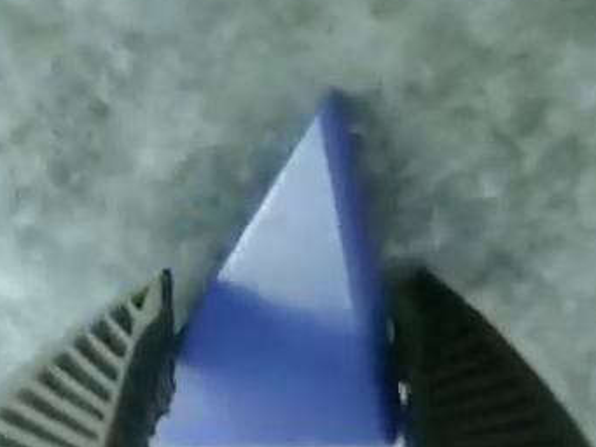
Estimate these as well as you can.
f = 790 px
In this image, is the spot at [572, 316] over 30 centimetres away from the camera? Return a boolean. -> false
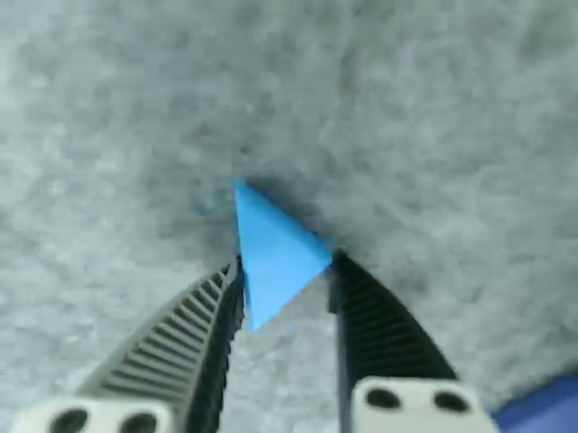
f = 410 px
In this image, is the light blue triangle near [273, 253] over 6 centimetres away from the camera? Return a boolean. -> true
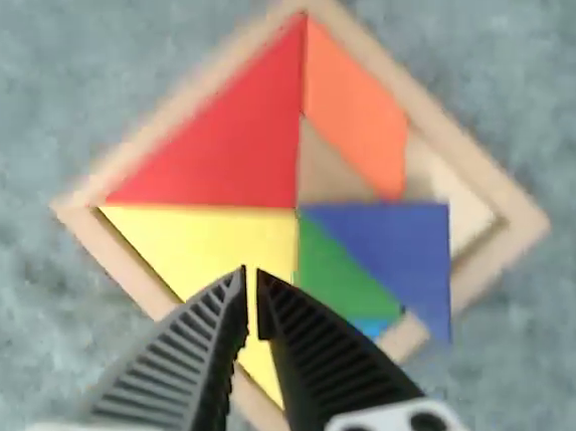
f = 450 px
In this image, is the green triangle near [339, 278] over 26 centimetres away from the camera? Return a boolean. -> false
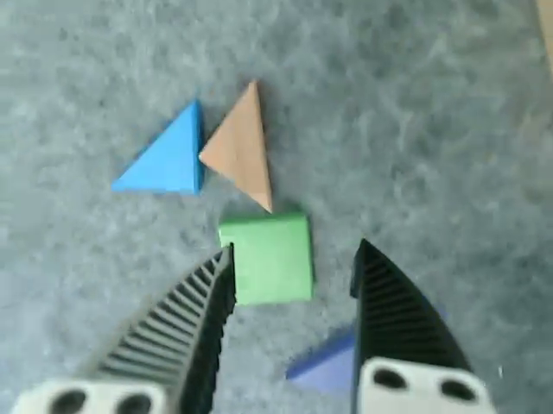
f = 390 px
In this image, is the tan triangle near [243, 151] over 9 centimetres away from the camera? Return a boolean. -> true
